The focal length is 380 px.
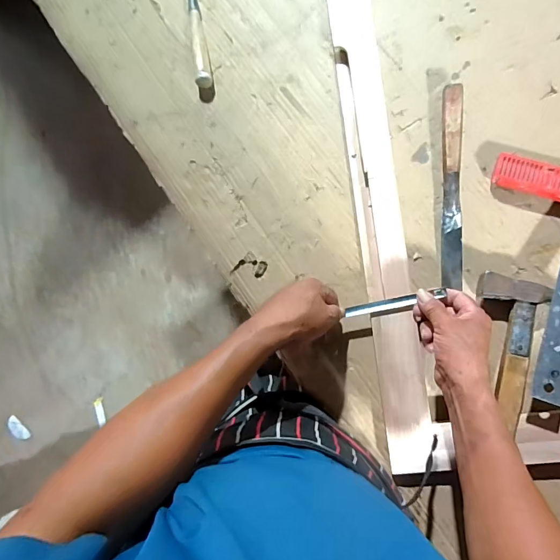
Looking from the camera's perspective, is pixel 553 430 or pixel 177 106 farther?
pixel 177 106

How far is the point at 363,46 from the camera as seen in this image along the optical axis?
1.732ft

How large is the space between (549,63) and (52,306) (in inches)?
66.62

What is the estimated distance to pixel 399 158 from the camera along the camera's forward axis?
532mm

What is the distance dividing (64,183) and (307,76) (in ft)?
4.42

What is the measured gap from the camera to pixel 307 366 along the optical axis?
53.6 cm

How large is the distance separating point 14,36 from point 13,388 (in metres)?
1.40

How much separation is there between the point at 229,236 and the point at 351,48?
12.60 inches

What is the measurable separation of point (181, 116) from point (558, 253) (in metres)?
0.59

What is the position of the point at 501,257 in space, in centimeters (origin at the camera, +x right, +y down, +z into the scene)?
(30.7, -3.0, 48.6)

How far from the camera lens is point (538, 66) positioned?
0.49 m

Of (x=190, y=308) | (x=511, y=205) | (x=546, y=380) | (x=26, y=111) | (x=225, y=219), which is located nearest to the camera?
(x=546, y=380)

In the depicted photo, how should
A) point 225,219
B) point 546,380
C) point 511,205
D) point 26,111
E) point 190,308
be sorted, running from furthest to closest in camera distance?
point 26,111, point 190,308, point 225,219, point 511,205, point 546,380

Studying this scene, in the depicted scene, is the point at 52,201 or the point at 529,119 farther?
the point at 52,201

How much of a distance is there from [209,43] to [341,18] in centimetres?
20.9

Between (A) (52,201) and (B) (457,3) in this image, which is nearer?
(B) (457,3)

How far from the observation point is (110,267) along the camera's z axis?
4.949 ft

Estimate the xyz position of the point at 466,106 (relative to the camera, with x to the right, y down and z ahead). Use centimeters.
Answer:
(26.4, -24.4, 51.0)

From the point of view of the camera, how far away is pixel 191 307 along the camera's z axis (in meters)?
1.47

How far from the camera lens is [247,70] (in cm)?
60.0

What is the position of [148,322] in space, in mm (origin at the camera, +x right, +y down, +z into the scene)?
(-488, 167, 1495)

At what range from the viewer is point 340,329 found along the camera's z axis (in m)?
0.53

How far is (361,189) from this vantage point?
0.53 m
